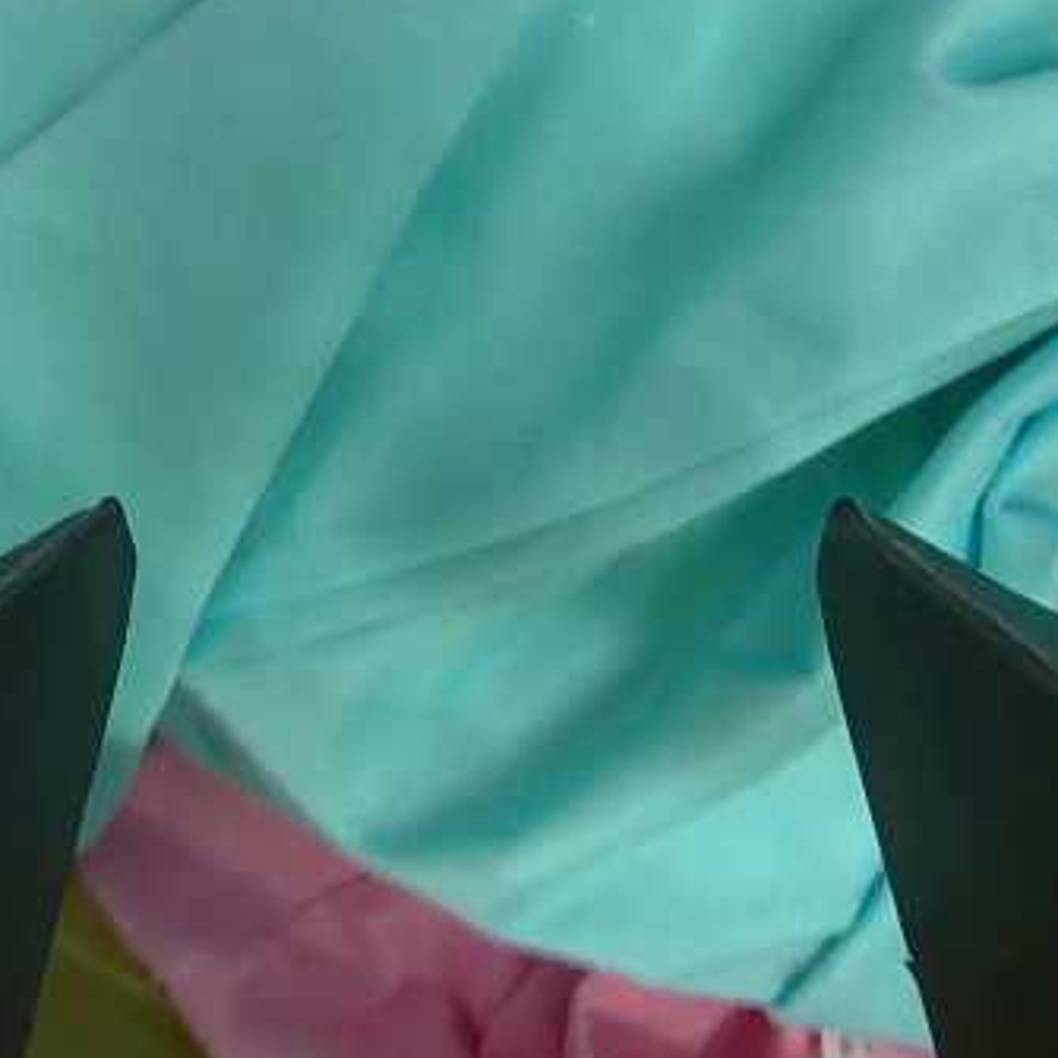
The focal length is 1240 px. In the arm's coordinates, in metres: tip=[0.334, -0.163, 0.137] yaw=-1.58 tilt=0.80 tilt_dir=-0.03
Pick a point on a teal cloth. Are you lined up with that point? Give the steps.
Teal cloth: pixel (462, 159)
Where the gripper would land if lowered straight down: (470, 504)
Gap right in the picture ≈ 0.000 m
Gap up in the picture ≈ 0.048 m
Picture right, in the arm's axes = (cos(yaw), sin(yaw)) = (cos(-1.58), sin(-1.58)) = (-0.009, -1.000)
Picture up, in the arm's axes = (-sin(yaw), cos(yaw)) = (1.000, -0.009)
Move = gap right * picture right + gap up * picture up = 0.000 * (-0.009, -1.000) + 0.048 * (1.000, -0.009) = (0.048, 0.000) m
Goal = tip + move = (0.334, -0.163) + (0.048, 0.000) = (0.382, -0.163) m
Length of the move = sqrt(0.048^2 + 0.000^2) = 0.048 m
Lined up (within 0.02 m)? 0.048 >= 0.02, so no
